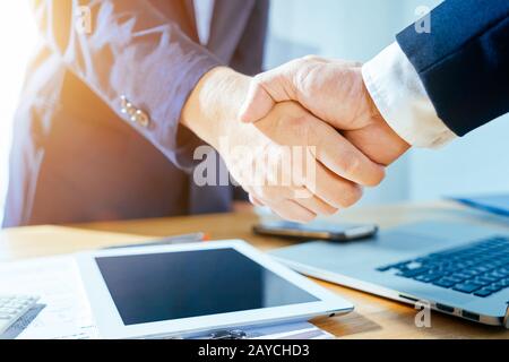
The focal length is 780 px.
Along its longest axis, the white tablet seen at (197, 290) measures 20 cm.
